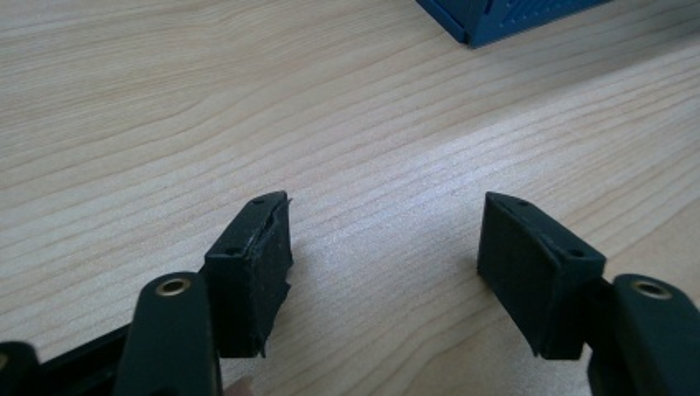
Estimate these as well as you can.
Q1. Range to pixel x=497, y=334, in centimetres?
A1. It's 9.8 centimetres away.

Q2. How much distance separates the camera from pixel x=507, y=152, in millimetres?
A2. 129 millimetres or so.

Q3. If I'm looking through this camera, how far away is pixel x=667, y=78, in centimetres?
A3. I'd estimate 14.8 centimetres.

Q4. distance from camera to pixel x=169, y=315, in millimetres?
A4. Roughly 58 millimetres.

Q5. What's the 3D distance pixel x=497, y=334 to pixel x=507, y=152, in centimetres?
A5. 6.4 centimetres or so.

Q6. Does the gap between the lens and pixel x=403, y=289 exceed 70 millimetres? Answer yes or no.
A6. yes

